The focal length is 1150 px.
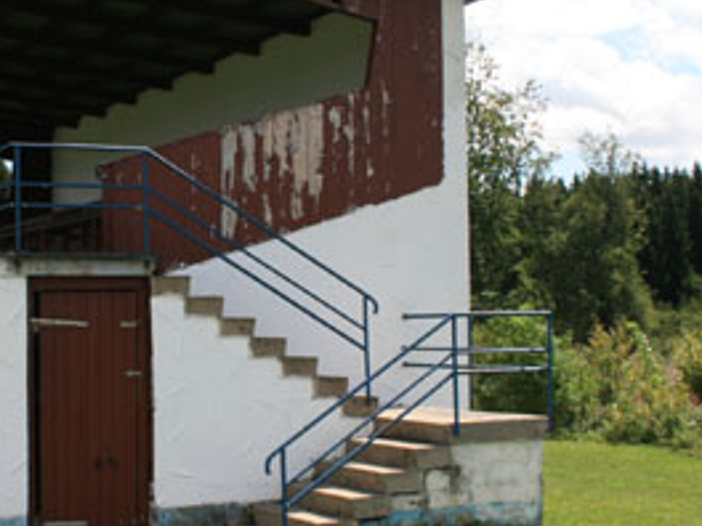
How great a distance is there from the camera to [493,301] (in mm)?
39158

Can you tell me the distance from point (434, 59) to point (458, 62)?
42cm

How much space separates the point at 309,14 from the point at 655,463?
812 centimetres

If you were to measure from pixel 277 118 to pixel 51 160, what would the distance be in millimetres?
12945

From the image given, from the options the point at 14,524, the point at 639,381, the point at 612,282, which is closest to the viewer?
the point at 14,524

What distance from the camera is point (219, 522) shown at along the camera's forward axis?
1109 cm

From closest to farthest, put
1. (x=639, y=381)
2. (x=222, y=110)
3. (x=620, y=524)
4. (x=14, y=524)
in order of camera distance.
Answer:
(x=14, y=524) < (x=620, y=524) < (x=222, y=110) < (x=639, y=381)

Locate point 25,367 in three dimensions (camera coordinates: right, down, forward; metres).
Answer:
(-2.92, 0.95, 10.10)

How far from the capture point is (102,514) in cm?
1045

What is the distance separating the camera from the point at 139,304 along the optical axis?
1076 cm

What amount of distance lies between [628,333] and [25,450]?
19.2 metres

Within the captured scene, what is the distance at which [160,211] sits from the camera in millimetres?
12079

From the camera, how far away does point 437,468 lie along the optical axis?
11.3m

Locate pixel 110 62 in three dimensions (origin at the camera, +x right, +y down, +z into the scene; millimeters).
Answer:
(-3992, -3357, 18781)

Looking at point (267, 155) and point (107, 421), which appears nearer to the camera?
point (107, 421)

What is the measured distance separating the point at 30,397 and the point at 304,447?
9.79 feet

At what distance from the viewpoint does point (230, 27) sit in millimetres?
16541

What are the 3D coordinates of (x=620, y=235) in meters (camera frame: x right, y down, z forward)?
(12.24, -1.36, 56.12)

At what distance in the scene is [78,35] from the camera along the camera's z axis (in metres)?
17.4

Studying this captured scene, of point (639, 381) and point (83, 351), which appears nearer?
point (83, 351)

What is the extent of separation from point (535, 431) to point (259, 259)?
330 centimetres

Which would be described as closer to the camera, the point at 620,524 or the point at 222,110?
the point at 620,524

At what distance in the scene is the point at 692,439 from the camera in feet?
64.1
